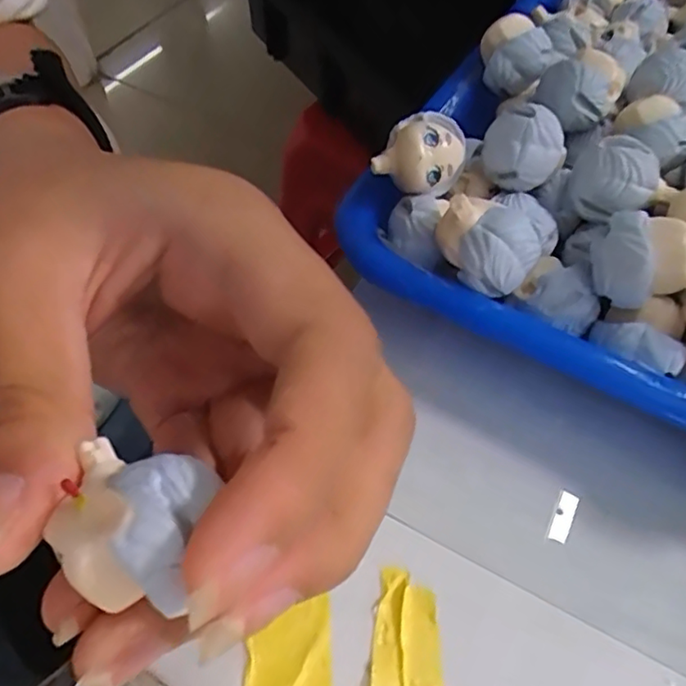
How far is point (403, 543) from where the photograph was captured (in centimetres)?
15.6

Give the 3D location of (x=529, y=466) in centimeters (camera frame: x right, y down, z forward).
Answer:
(5.2, 3.4, 16.8)

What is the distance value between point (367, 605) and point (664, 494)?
86mm

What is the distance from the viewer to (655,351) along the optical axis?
0.515 ft

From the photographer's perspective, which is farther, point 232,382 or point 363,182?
point 363,182

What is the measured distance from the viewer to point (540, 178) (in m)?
0.18

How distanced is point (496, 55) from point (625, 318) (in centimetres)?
10.9

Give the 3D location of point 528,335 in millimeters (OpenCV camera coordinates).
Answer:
(49, -2, 160)

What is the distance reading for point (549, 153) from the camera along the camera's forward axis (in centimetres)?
17.4

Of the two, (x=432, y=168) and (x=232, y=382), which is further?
(x=432, y=168)

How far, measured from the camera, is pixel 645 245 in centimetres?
14.6

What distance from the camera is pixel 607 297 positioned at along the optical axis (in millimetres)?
159

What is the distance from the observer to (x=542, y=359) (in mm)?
160

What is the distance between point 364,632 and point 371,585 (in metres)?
0.01

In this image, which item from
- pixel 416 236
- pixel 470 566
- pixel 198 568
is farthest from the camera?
pixel 416 236

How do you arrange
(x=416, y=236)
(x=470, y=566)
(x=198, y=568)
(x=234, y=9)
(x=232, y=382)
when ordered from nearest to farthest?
(x=198, y=568), (x=232, y=382), (x=470, y=566), (x=416, y=236), (x=234, y=9)

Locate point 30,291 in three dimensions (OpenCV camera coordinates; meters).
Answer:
(-0.054, -0.009, 0.104)

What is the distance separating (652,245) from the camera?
0.481 ft

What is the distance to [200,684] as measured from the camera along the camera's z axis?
13.4cm

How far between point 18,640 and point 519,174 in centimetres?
28.2

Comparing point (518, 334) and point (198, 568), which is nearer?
point (198, 568)

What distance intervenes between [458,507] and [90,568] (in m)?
0.11
